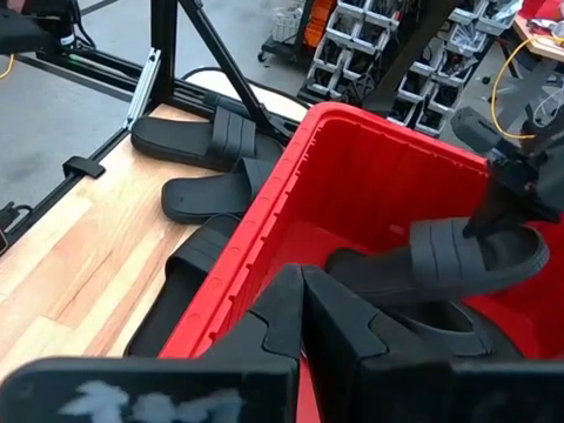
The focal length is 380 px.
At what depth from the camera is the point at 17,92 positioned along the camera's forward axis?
1957 mm

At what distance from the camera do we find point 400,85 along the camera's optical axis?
2170mm

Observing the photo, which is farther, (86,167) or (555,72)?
(555,72)

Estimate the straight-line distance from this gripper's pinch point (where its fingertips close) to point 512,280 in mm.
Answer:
353

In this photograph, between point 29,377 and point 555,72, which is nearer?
point 29,377

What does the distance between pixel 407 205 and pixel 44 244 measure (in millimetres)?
488

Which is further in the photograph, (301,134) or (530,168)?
(301,134)

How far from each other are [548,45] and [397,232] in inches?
74.42

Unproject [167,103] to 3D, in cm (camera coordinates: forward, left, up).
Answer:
(73.0, 22.4, 21.0)

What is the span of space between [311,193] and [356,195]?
0.064 metres

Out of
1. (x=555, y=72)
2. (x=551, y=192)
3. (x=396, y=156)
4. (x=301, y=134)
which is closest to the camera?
(x=551, y=192)

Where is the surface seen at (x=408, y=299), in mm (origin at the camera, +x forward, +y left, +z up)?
(446, -145, -101)

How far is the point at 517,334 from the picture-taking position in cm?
55.7

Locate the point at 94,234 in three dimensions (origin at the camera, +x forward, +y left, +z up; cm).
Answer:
(50.8, 25.8, -3.1)

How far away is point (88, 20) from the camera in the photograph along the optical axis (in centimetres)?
258.4

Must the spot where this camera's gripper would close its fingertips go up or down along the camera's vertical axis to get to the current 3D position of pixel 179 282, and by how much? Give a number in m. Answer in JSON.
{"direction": "down", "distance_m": 0.067}

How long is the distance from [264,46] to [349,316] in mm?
2911

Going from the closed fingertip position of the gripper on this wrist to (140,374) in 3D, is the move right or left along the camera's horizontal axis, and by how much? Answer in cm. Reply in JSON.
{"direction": "left", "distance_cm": 1.7}

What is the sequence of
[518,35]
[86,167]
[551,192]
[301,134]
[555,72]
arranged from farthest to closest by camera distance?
[555,72], [518,35], [86,167], [301,134], [551,192]

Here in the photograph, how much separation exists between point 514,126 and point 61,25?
2738 mm

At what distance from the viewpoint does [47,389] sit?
34 millimetres

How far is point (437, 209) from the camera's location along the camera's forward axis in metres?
0.516

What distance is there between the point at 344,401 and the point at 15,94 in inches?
96.46

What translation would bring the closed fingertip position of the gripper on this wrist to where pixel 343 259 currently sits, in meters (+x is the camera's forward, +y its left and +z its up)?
(0.444, -0.084, -0.049)

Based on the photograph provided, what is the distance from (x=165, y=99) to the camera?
72.6 centimetres

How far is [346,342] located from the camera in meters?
0.065

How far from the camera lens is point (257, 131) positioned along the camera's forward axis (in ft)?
2.304
